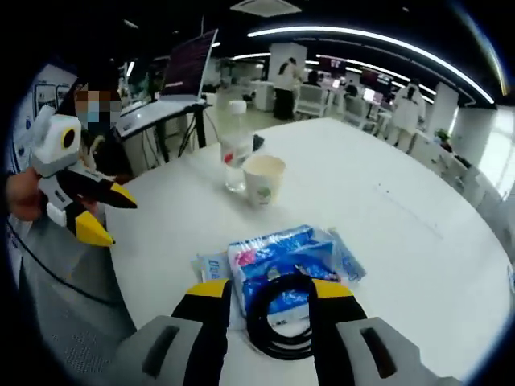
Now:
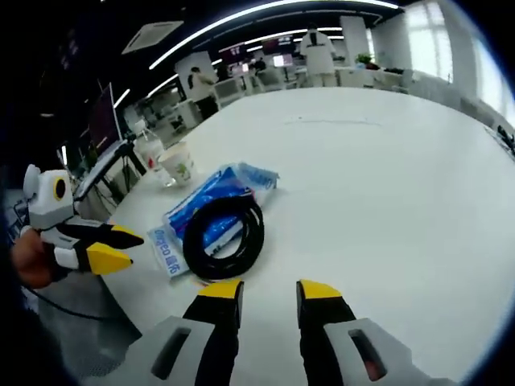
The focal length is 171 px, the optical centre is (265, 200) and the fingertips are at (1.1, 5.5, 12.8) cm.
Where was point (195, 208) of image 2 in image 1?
[272, 266]
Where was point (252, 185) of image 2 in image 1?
[339, 271]
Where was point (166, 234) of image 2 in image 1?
[222, 268]
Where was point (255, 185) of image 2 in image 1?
[342, 272]
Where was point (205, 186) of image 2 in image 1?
[289, 239]
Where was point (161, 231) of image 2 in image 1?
[216, 262]
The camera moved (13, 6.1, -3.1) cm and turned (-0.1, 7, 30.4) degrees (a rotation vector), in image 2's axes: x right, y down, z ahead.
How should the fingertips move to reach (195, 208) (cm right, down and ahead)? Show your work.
Same point in image 1: (272, 266)
Lens distortion: too large to triangulate
Depth by eye ≈ 23.4 cm
Right of the camera ≈ -10.3 cm
Down from the camera ≈ 1.2 cm
Offset = (right, down, depth) - fingertips = (-10.3, 1.2, 23.4) - (1.1, 5.5, 12.8) = (-11.4, -4.3, 10.6) cm
Would closing now pinch that exact spot? no
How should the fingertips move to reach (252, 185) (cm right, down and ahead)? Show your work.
Same point in image 1: (339, 271)
Lens distortion: too large to triangulate
Depth by eye ≈ 24.6 cm
Right of the camera = (x - centre x) · depth / focal length = (252 - 265) · 24.6 / 171 = -1.9 cm
Down from the camera = (y - centre y) · depth / focal length = (185 - 200) · 24.6 / 171 = -2.2 cm
Offset = (right, down, depth) - fingertips = (-1.9, -2.2, 24.6) - (1.1, 5.5, 12.8) = (-3.0, -7.7, 11.8) cm
Would closing now pinch that exact spot? no
